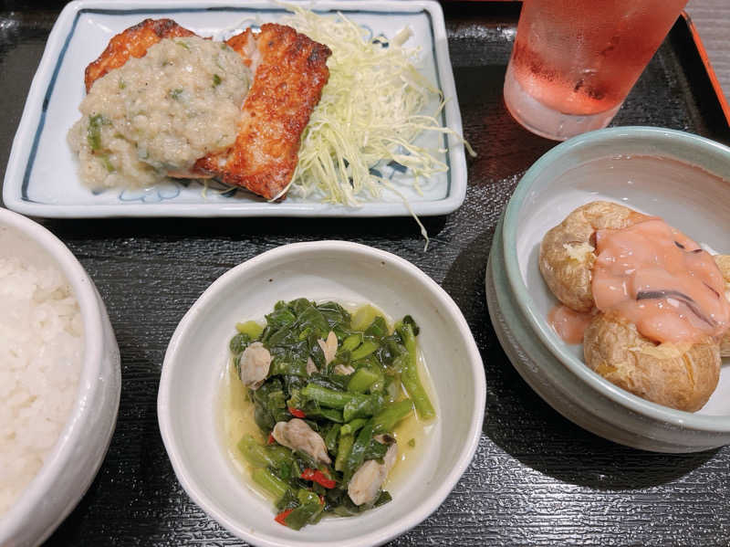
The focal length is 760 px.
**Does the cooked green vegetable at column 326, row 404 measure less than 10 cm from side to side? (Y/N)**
Y

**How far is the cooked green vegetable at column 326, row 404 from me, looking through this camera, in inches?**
10.4 in.

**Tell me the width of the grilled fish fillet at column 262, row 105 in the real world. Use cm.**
The grilled fish fillet at column 262, row 105: about 8.1 cm.

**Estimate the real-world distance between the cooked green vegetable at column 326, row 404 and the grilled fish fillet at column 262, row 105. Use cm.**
Looks like 15.9 cm.

